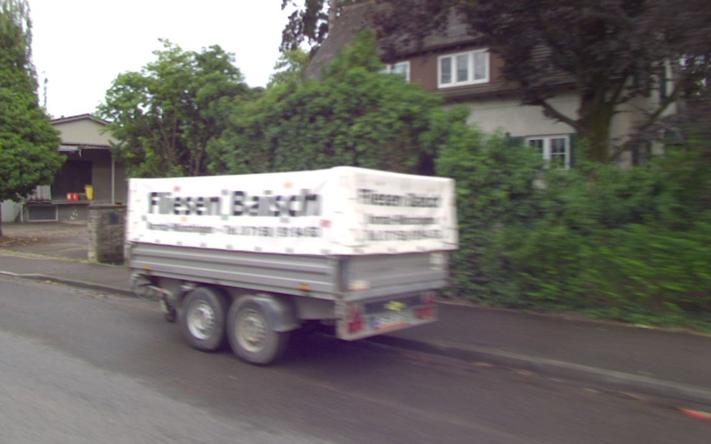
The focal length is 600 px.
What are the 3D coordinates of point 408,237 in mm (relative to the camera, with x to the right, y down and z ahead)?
(466, 128, 5576)

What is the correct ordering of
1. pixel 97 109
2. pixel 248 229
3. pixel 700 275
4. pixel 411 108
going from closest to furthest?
1. pixel 248 229
2. pixel 700 275
3. pixel 411 108
4. pixel 97 109

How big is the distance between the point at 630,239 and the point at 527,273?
1396mm

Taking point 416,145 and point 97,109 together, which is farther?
point 97,109

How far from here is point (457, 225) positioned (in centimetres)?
625

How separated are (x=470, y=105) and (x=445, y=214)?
4.11 metres

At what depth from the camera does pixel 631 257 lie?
8.85m

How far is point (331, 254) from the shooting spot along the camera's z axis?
16.5 feet

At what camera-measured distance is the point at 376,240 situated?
5122mm

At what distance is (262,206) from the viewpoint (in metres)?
5.46

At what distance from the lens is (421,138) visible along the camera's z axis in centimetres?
924

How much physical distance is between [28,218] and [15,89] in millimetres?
18309

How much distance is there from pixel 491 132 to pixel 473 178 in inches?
26.8

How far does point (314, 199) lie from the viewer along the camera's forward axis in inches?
201

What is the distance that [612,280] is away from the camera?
752cm

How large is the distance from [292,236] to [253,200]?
59 centimetres

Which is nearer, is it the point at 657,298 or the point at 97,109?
the point at 657,298

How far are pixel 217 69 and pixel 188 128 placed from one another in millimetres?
1674

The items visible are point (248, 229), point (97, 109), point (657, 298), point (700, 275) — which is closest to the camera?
point (248, 229)

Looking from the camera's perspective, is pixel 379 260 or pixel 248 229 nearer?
pixel 379 260

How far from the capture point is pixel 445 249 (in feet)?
20.1

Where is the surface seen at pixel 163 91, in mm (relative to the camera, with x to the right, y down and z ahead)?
(-4884, -3243, 14861)

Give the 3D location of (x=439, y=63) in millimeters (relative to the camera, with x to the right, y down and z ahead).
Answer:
(2614, -4875, 19213)
